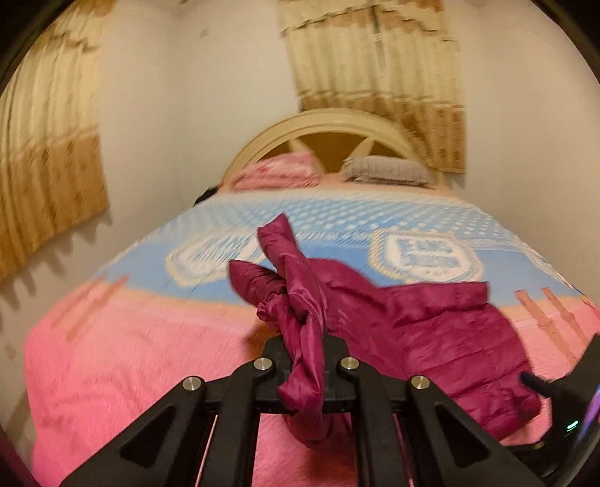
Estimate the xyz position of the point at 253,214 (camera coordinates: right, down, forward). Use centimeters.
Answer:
(-20.0, -18.1, 92.5)

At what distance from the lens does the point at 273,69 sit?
1436mm

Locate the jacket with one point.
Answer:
[431,337]

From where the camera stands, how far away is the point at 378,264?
0.518 m

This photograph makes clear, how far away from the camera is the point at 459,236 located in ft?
2.127

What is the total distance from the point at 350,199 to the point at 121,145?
166.4 cm

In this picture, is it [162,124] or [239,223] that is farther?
[162,124]

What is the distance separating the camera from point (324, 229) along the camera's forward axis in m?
0.723

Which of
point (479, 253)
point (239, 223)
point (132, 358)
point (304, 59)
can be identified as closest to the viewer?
point (132, 358)

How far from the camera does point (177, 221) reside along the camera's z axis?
37.05 inches

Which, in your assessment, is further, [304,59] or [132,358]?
[304,59]

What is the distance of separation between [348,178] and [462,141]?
110.6 centimetres

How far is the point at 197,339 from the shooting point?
0.328 m

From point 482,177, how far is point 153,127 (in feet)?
9.613

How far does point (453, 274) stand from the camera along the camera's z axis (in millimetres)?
461

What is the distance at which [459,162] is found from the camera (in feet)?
4.849

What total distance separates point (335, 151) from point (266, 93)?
0.780 m

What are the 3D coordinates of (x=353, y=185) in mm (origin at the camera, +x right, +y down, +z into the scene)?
(323, -461, 1382)
